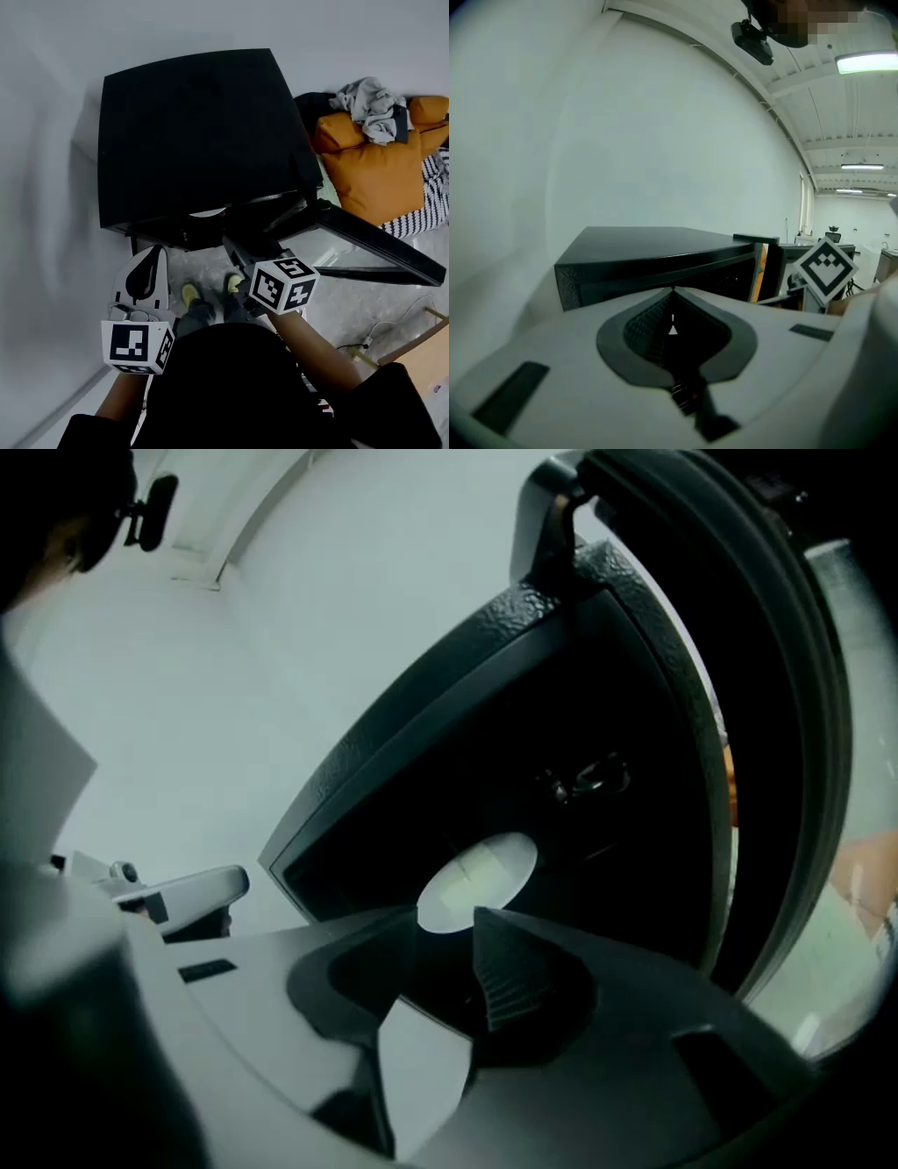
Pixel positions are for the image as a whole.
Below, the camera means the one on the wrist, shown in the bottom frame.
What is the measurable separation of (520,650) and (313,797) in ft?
0.488

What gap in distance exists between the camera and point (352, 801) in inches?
4.97

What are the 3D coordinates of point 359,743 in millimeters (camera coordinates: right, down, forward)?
(-49, -34, 108)

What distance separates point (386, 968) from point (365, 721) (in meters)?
0.117

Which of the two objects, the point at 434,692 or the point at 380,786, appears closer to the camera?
the point at 434,692

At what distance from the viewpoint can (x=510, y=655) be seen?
0.074 meters

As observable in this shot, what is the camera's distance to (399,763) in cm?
10.8

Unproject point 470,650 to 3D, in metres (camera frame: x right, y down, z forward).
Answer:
(0.009, -0.064, 0.076)

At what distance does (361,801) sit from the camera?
0.126m

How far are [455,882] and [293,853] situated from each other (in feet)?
0.521

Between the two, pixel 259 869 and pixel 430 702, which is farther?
pixel 259 869

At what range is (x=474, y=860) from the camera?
0.211m

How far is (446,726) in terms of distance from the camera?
0.315 ft

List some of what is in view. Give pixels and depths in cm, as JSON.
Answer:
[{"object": "white plate", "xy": [477, 878], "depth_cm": 19.2}]

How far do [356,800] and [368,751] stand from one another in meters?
0.034

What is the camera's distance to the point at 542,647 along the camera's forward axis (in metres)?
0.070

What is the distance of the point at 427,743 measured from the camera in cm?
10.1

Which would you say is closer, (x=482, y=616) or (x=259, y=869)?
(x=482, y=616)
